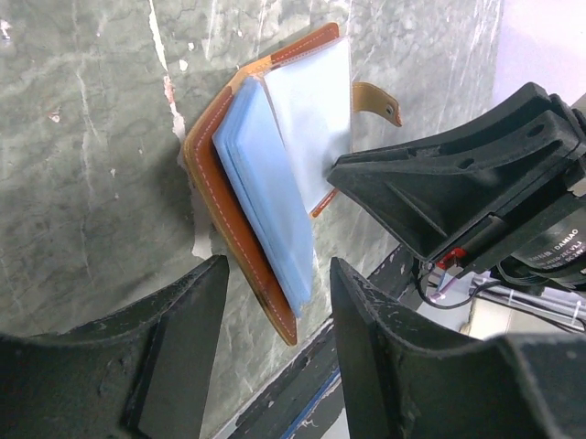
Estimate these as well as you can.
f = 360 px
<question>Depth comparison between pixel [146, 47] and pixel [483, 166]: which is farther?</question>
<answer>pixel [483, 166]</answer>
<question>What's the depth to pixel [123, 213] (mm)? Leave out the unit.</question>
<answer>139</answer>
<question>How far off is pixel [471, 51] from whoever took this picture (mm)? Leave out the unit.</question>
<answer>447</answer>
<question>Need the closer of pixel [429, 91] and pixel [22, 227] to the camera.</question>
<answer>pixel [22, 227]</answer>
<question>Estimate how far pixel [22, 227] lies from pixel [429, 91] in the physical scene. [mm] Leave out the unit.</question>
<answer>363</answer>
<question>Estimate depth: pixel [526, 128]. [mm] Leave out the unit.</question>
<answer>169</answer>
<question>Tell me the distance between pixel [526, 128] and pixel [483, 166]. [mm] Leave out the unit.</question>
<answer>26</answer>
